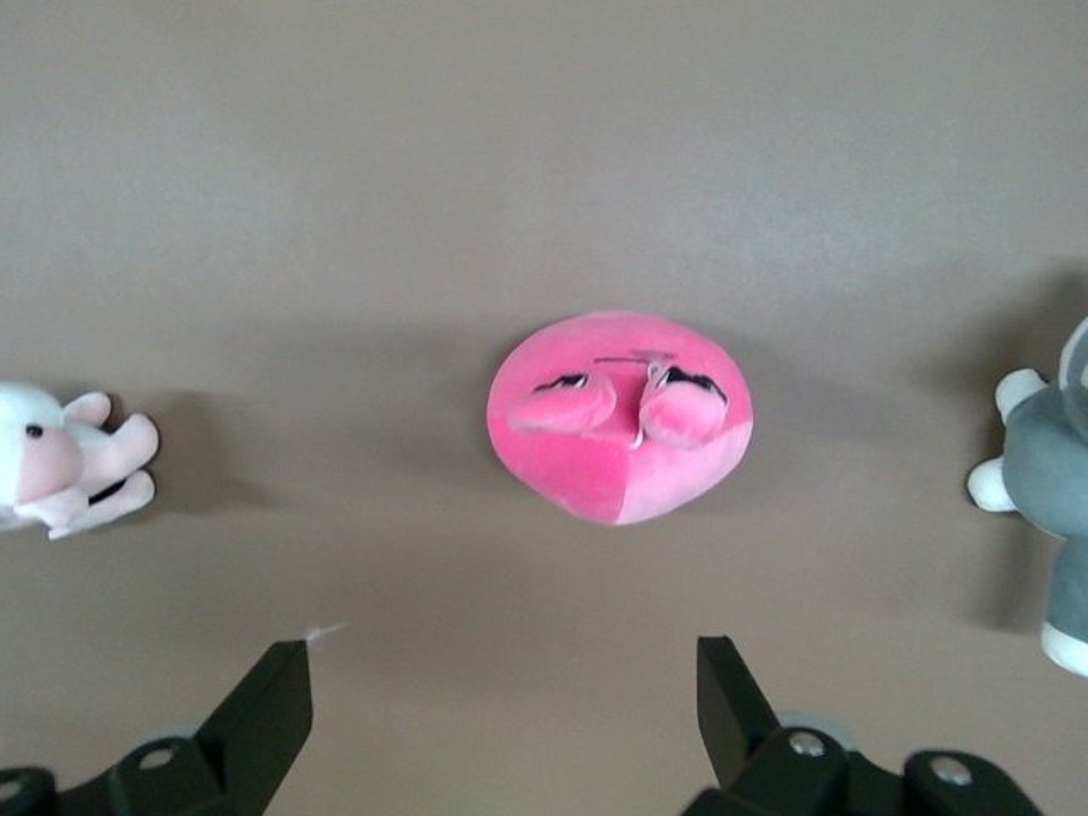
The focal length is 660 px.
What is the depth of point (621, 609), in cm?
58.0
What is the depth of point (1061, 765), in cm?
54.6
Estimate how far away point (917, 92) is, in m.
0.47
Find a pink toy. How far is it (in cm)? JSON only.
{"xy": [617, 408], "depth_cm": 39.2}
